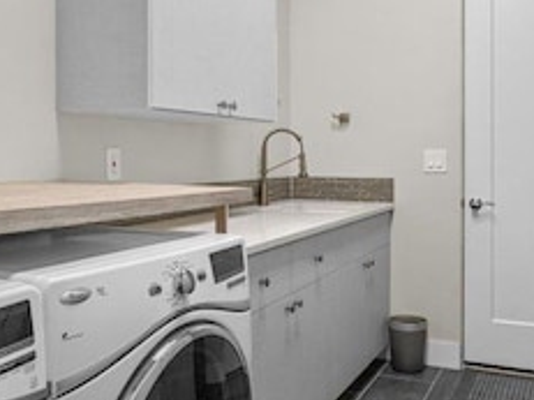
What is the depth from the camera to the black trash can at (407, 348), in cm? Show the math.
Edge pixels: (408, 314), (408, 374)
Real span across the line of sight ≈ 30.2 cm
Span in pixels = 374 - 314 = 60 px
Focal length ≈ 620 px
Depth = focal length * real span / span in pixels = 620 * 30.2 / 60 = 312.1 cm
